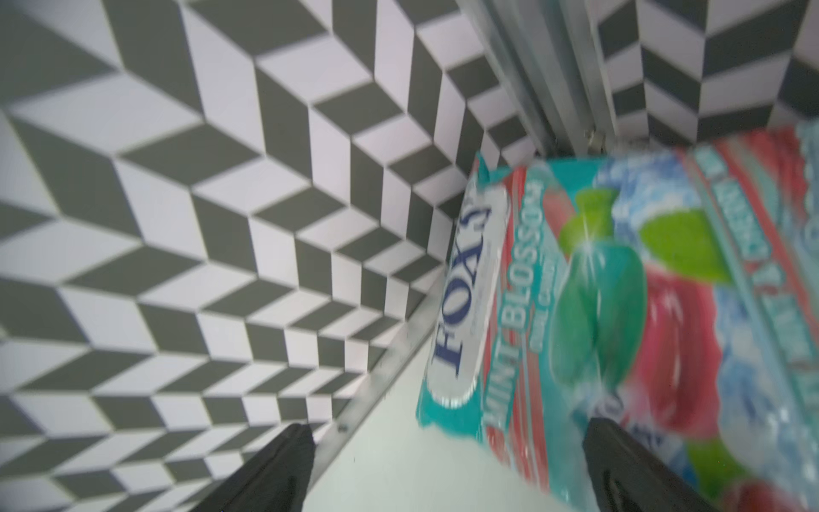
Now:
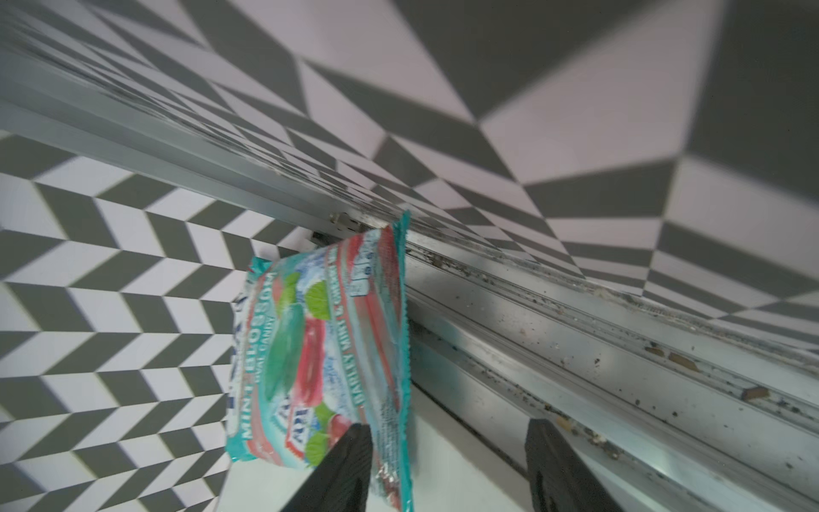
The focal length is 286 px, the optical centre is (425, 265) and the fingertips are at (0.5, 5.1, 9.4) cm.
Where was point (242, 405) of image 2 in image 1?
[490, 373]
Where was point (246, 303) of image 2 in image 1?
[493, 219]
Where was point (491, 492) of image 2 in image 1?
out of view
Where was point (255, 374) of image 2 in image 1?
[529, 337]
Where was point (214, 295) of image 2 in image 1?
[424, 190]
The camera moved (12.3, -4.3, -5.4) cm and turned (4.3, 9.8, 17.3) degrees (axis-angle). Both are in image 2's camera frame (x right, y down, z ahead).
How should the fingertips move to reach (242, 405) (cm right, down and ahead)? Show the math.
Match in image 1: (490, 373)
Lens distortion: small
Corrected for the turn = (490, 373) rotated by (-4.3, -9.8, -17.3) degrees = (474, 377)
Disparity in x = 474 - 242 = 232 px
Pixels from centre = 474 - 425 = 49 px
Depth = (focal length * move right - pixels from centre * move ahead) / disparity = (286 * 12.3 - 49 * (-5.4)) / 232 = (3517.8 - (-264.6)) / 232 = 3782.4 / 232 = 16.3 cm
Right of the camera ~ -10.5 cm
Down from the camera ~ 7.5 cm
From the fingertips = (right, down, depth) - fingertips = (-10.5, 7.5, 16.3) - (0.5, 5.1, 9.4) = (-11.0, 2.4, 6.9) cm
Would the fingertips close on that exact spot? no
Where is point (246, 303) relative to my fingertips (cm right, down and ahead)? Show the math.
Match in image 1: (493, 219)
Lens distortion: small
Corrected for the turn = (493, 219) rotated by (-4.3, -9.8, -17.3) degrees = (430, 231)
Disparity in x = 430 - 246 = 184 px
Pixels from centre = 430 - 425 = 5 px
Depth = (focal length * move right - pixels from centre * move ahead) / disparity = (286 * 12.3 - 5 * (-5.4)) / 184 = (3517.8 - (-27)) / 184 = 3544.8 / 184 = 19.3 cm
Right of the camera ~ -12.1 cm
Down from the camera ~ 2.4 cm
From the fingertips = (right, down, depth) - fingertips = (-12.1, 2.4, 19.3) - (0.5, 5.1, 9.4) = (-12.6, -2.7, 9.9) cm
Would the fingertips close on that exact spot? no
